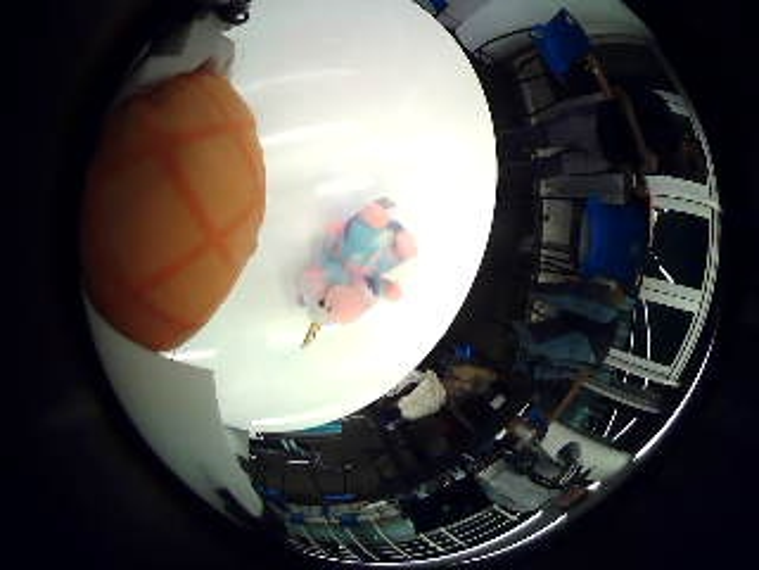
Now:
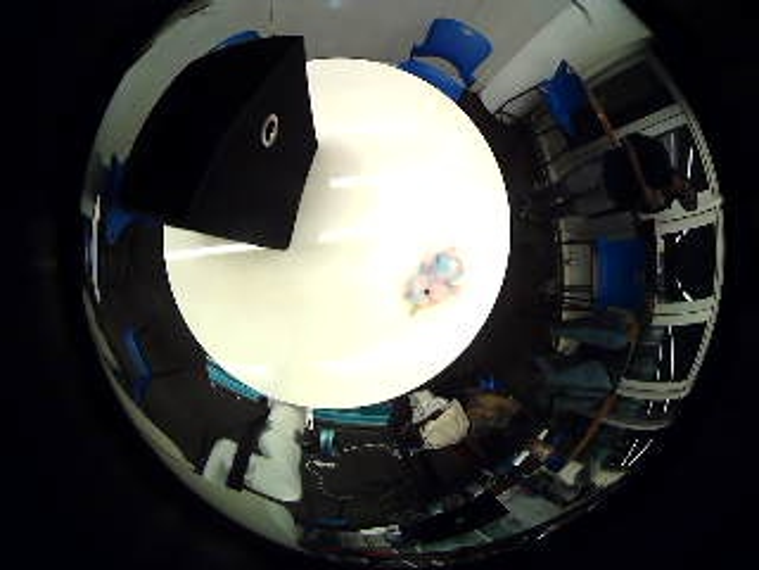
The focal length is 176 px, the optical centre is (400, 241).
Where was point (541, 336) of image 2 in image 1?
[517, 296]
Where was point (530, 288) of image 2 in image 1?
[507, 246]
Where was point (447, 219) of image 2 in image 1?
[380, 146]
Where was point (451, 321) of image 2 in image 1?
[398, 329]
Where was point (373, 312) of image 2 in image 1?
[257, 327]
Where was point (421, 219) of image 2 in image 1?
[322, 149]
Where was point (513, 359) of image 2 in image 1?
[490, 320]
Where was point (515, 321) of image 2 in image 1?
[492, 281]
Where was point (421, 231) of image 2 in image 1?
[322, 172]
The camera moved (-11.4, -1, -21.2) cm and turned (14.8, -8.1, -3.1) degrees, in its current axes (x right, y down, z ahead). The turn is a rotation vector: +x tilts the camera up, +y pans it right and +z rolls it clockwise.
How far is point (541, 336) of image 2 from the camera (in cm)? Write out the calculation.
Same point in image 1: (517, 296)
Lens distortion: too large to triangulate
Depth ≈ 147.1 cm
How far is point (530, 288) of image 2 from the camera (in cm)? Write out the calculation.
Same point in image 1: (507, 246)
Lens distortion: too large to triangulate
Depth ≈ 148.9 cm
